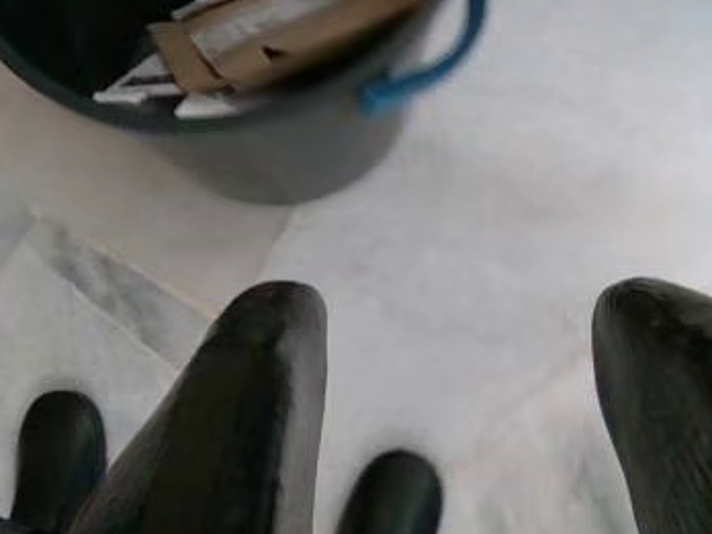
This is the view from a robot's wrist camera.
<question>So how far is the surface at (x=397, y=217) from the cardboard box at (x=277, y=23), in inches?</question>
<answer>Approx. 8.2 in</answer>
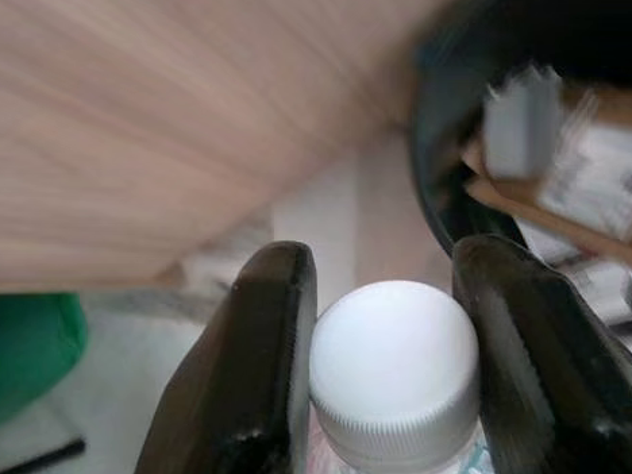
<question>So how far is the white cap at (x=393, y=374) from the surface at (x=101, y=116), in inches?</question>
<answer>Approx. 11.3 in</answer>
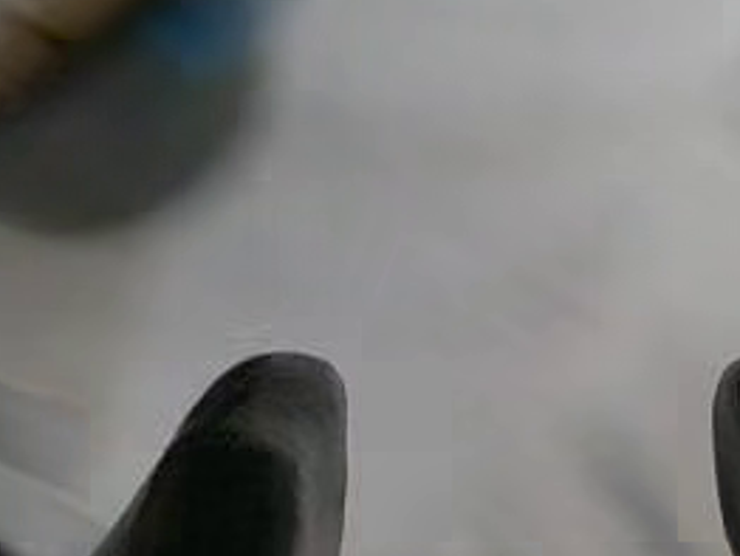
<question>So how far is the surface at (x=515, y=546) from the surface at (x=128, y=517), in inches?</question>
<answer>Approx. 22.6 in</answer>
